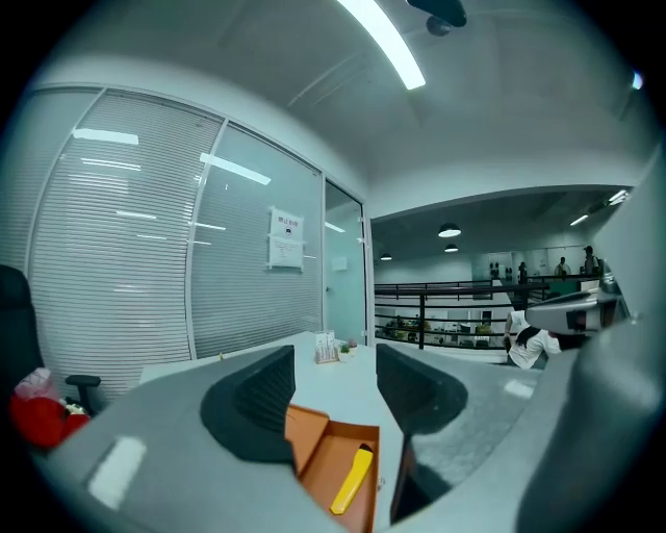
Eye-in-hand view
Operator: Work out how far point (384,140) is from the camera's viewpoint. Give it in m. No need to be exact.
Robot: Roughly 2.07 m.
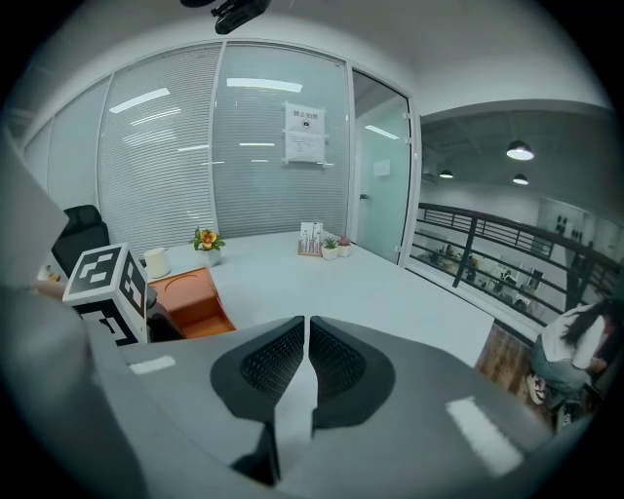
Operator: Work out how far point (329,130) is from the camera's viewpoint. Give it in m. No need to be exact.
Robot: Roughly 0.96 m.
